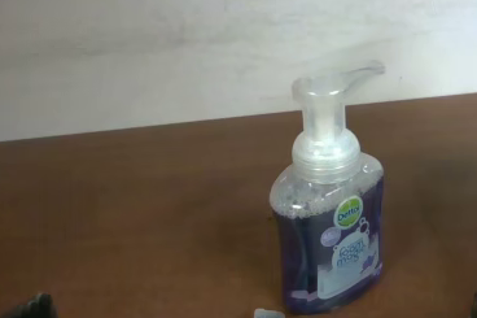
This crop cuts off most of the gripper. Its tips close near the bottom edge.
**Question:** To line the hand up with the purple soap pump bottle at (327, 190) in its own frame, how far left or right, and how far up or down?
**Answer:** 3.7 cm to the right and 5.3 cm down.

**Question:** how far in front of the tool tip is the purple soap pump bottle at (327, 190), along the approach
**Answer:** 15.1 cm.

